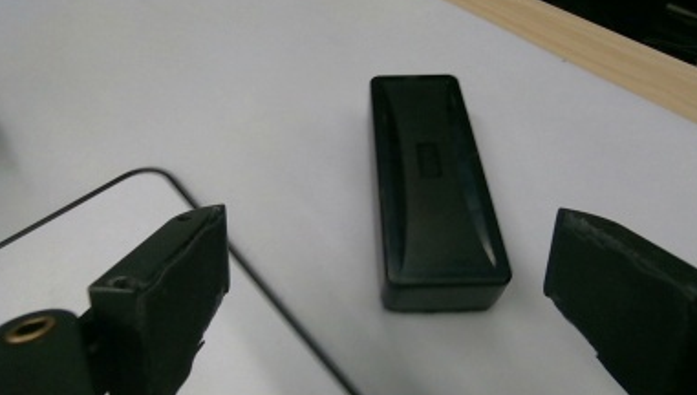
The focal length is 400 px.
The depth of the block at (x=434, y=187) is 17.2cm.
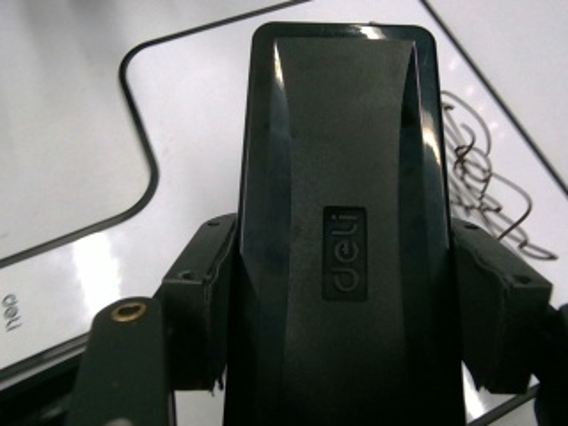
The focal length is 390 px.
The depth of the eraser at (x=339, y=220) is 7.6cm.
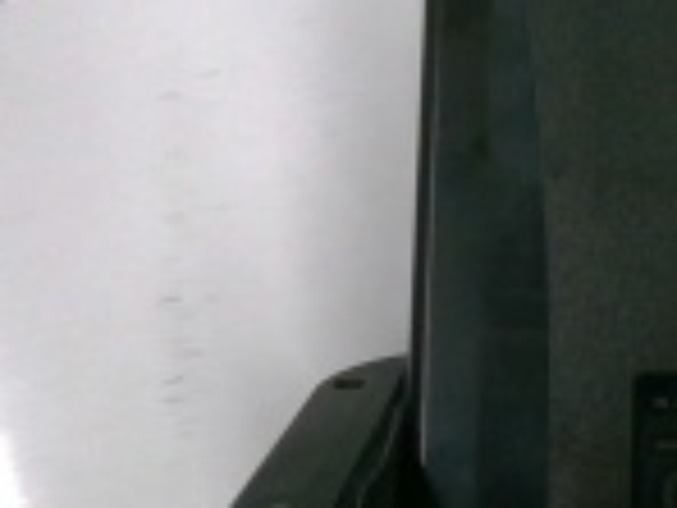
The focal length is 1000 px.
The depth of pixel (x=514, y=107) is 7.9cm.
